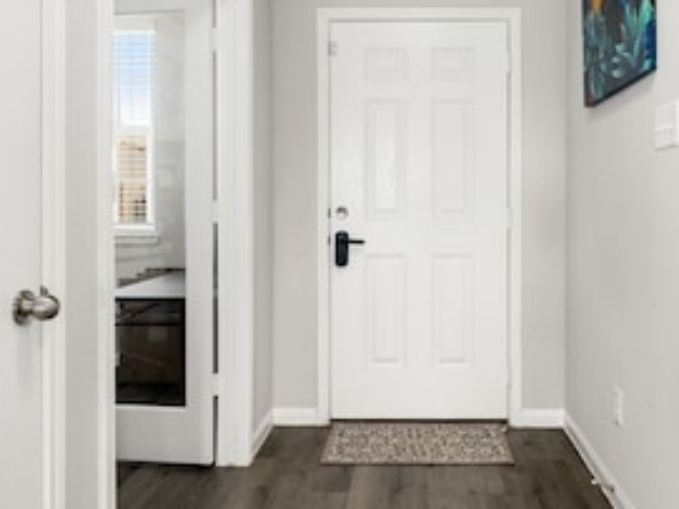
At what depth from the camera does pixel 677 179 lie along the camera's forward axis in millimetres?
2038

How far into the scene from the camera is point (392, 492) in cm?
297

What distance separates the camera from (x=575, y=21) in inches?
134

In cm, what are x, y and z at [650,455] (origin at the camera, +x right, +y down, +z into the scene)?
(95, 61, 233)

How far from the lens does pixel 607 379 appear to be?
285 centimetres

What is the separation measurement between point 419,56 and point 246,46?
36.1 inches

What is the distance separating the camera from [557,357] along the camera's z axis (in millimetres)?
3734

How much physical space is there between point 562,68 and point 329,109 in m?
1.14

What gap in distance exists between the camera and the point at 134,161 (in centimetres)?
449

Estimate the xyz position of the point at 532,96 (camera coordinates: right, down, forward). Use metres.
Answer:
(0.94, -0.76, 3.65)

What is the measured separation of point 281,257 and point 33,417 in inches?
91.0

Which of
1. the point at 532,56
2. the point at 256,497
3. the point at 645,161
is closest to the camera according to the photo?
the point at 645,161

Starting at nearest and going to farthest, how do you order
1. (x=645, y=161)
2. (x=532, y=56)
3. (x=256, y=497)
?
(x=645, y=161)
(x=256, y=497)
(x=532, y=56)

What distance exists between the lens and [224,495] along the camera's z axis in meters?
3.00

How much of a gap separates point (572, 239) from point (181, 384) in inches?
72.1

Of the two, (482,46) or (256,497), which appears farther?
(482,46)

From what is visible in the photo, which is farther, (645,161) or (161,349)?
(161,349)

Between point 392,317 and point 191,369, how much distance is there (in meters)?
1.01

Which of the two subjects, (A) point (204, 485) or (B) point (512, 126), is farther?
(B) point (512, 126)

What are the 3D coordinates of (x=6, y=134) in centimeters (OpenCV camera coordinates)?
(-57, -21, 142)

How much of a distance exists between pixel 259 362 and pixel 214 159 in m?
0.92

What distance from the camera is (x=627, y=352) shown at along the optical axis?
2.58 meters

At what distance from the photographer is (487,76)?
3668mm
